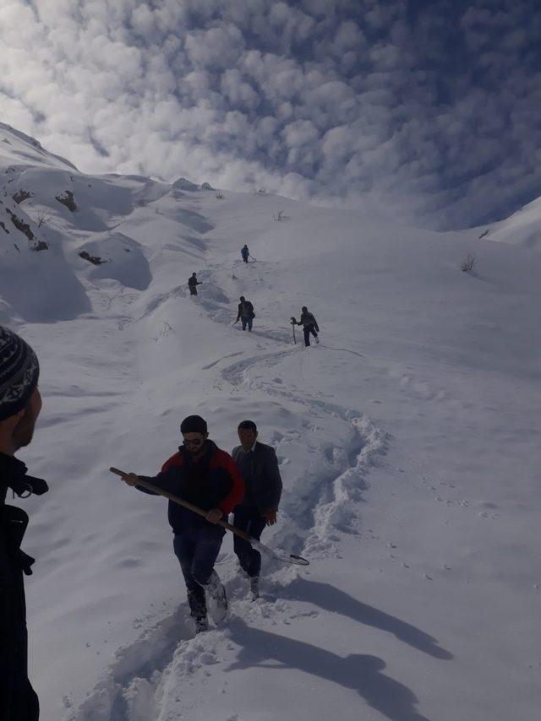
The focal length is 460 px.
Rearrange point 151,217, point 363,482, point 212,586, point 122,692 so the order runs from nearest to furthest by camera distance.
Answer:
point 122,692
point 212,586
point 363,482
point 151,217

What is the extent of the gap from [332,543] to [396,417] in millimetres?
5066

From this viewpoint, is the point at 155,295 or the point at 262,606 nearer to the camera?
the point at 262,606

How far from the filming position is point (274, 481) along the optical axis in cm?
493

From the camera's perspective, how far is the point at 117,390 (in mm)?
12625

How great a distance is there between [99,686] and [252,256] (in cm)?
3033

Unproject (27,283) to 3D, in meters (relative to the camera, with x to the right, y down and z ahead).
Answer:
(-11.56, -3.68, 22.03)

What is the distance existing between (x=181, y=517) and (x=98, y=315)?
1946 cm

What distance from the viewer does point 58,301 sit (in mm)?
22422

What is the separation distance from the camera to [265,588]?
482cm

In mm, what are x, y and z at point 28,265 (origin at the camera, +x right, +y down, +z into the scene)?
(-12065, -4738, 23078)

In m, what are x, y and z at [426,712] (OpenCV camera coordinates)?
(1.06, 2.40, 3.16)

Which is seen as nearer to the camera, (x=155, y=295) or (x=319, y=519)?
(x=319, y=519)

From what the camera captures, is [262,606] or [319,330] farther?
[319,330]

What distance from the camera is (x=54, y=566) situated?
573 cm

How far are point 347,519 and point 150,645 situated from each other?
10.0 feet

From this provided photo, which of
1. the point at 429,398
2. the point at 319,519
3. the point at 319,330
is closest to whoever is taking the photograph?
the point at 319,519

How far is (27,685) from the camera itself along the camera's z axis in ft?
5.51

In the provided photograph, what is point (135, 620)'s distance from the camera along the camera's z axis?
423 centimetres

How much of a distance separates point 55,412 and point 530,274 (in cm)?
2362

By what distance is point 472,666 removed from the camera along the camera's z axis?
3.66 m

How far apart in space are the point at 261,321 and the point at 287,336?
8.51ft

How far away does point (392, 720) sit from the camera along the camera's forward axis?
10.2 feet
